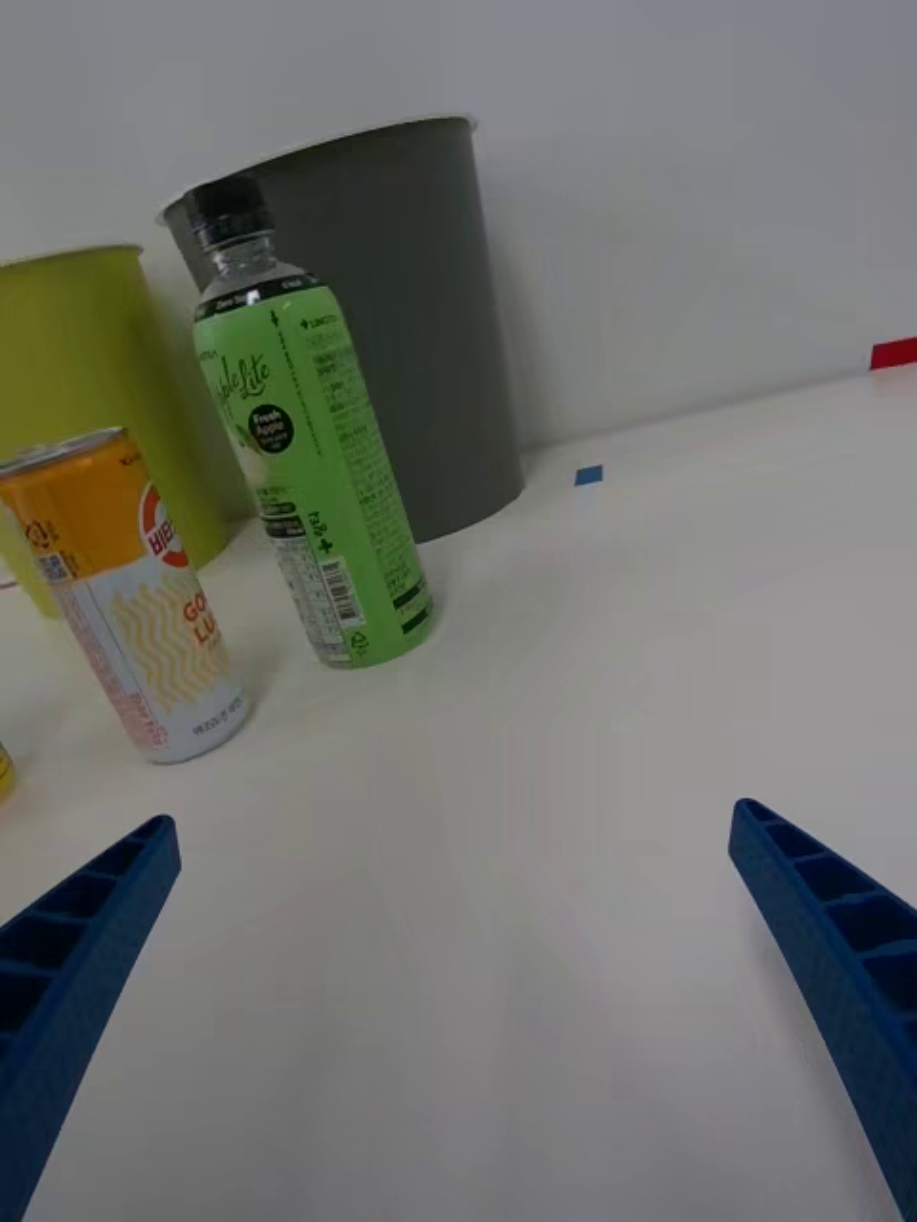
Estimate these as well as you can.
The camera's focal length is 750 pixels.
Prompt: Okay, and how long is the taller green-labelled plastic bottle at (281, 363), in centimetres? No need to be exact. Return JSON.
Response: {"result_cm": 21}

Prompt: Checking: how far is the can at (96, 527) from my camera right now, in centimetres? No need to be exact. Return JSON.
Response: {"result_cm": 28}

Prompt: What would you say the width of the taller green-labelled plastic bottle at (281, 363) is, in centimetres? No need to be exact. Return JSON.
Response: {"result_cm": 6}

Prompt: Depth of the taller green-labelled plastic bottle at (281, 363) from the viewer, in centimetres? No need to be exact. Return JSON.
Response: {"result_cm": 29}

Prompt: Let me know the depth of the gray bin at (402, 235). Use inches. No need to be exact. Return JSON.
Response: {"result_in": 16}

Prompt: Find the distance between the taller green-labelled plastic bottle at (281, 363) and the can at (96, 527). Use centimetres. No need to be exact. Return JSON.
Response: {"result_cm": 9}

